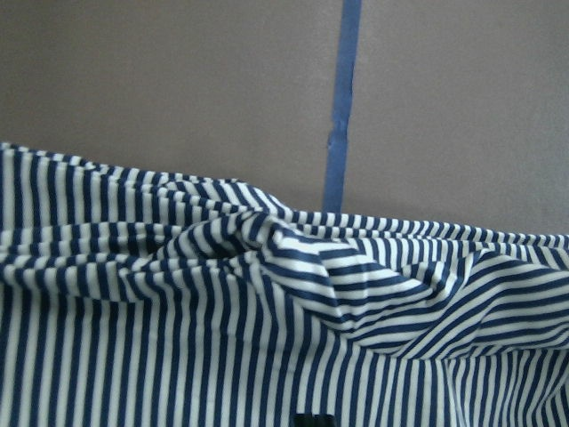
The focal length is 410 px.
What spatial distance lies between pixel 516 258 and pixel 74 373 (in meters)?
0.204

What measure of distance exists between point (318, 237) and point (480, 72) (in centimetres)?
13.6

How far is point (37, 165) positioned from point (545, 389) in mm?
254

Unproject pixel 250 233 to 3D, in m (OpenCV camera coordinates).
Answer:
(-0.013, 0.007, 0.156)

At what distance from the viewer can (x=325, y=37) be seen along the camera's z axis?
0.204 meters

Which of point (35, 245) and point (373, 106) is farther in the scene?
point (373, 106)

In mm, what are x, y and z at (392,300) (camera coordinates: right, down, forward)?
(45, 35, 172)

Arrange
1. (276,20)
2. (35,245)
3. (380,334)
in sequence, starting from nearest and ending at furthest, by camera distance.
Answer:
(35,245) → (380,334) → (276,20)

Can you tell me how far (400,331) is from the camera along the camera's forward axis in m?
0.179

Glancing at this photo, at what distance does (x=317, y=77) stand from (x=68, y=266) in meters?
0.137

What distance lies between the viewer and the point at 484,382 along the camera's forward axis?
198mm

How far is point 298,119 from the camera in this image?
19.7 centimetres

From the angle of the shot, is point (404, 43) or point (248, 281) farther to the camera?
point (404, 43)

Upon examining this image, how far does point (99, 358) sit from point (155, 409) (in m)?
0.029

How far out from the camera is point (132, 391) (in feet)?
0.527

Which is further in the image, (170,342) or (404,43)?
(404,43)

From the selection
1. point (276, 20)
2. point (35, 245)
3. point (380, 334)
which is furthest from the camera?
point (276, 20)

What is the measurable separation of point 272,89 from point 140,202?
8.1 cm

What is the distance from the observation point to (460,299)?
0.184 m

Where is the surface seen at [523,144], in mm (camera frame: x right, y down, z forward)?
(133, -40, 230)

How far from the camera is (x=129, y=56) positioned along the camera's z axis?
0.590 feet

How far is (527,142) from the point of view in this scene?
0.231 meters

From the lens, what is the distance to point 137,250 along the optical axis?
0.163 m
